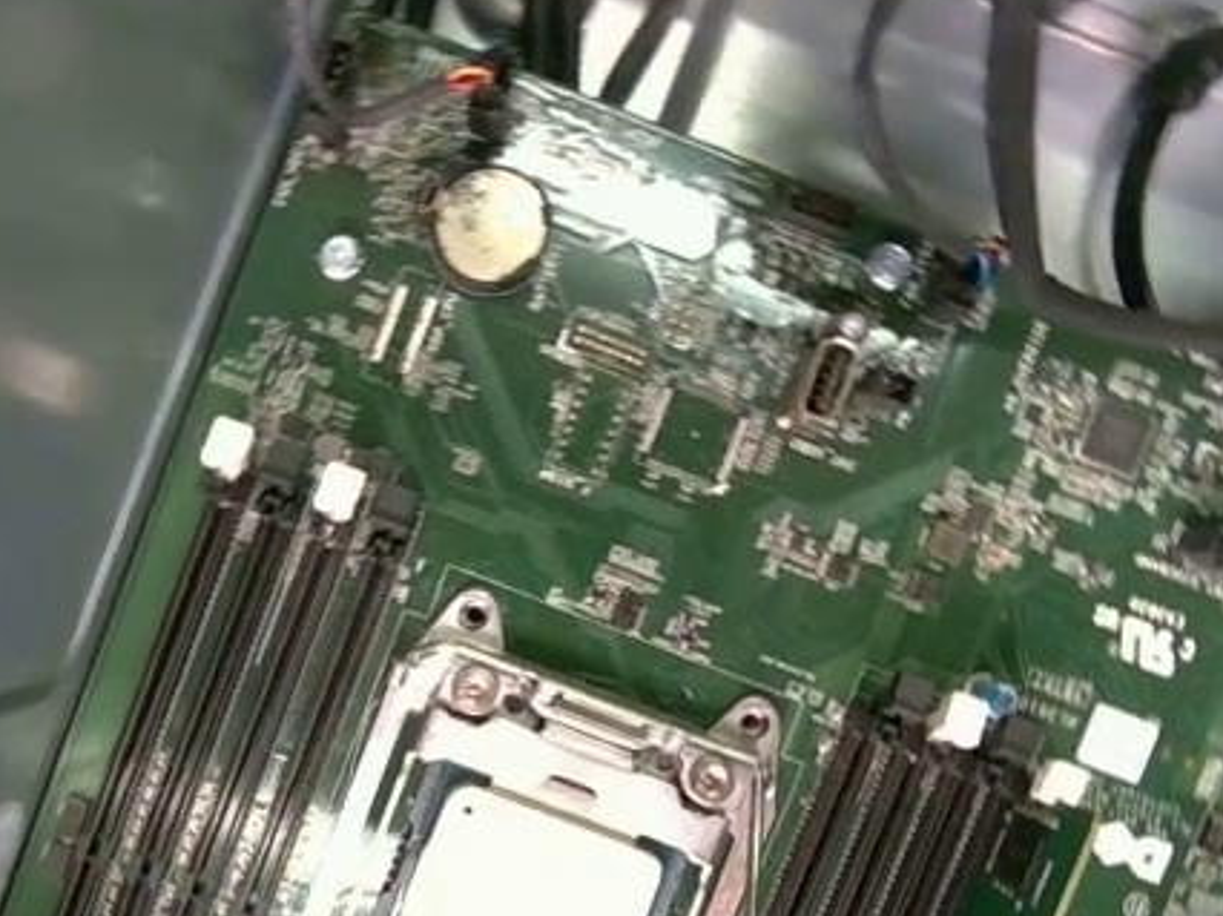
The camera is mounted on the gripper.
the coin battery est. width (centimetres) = 2.1
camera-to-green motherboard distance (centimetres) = 21.1
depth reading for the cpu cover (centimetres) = 20.7
